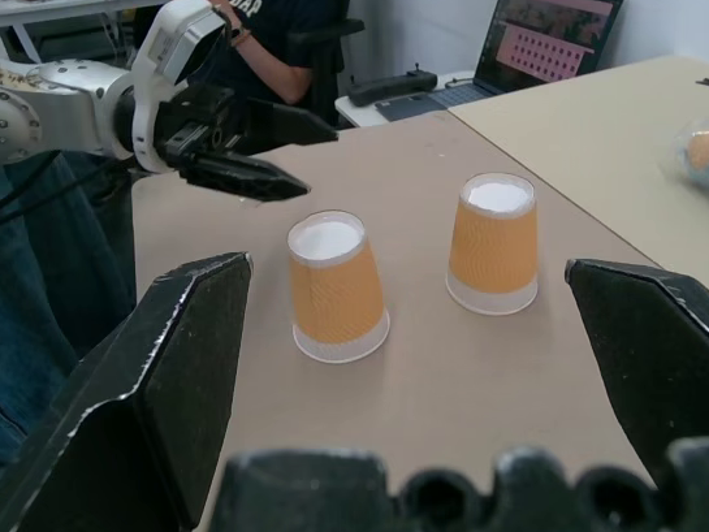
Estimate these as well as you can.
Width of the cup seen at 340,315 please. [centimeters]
It measures about 5.8 cm.
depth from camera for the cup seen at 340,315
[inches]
Close to 13.2 in.
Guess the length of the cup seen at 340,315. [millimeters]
Roughly 103 mm at its longest.
